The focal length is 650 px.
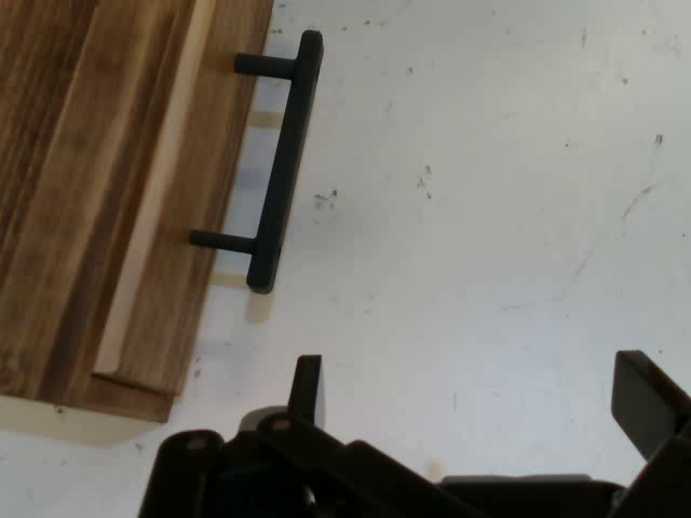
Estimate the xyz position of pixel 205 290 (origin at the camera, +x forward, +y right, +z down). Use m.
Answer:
(0.457, -0.098, 0.023)

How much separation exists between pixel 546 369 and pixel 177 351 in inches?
9.32

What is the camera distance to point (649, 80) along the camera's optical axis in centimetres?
48.1

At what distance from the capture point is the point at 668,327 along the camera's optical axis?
425mm

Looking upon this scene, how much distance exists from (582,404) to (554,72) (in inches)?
9.54

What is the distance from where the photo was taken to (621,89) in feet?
1.577

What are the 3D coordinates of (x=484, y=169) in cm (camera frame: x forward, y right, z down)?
(47.0, 9.9, -6.4)

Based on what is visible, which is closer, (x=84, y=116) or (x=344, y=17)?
(x=84, y=116)

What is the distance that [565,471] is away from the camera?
1.323 feet

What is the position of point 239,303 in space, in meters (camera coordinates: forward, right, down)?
(0.455, -0.075, 0.032)

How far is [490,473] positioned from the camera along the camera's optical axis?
408 millimetres

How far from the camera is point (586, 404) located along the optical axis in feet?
1.359

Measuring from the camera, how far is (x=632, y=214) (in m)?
0.451

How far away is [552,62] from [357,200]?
0.593ft

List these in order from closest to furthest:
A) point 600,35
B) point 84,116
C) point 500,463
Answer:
point 84,116 → point 500,463 → point 600,35

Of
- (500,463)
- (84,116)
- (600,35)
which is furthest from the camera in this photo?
(600,35)

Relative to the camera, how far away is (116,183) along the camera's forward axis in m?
0.335

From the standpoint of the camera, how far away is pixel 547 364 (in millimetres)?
424

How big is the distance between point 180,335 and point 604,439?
272mm

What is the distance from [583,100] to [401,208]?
0.513 feet

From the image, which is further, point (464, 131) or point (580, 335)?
point (464, 131)

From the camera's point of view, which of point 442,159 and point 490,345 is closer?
point 490,345

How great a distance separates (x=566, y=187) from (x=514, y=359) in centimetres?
12.9
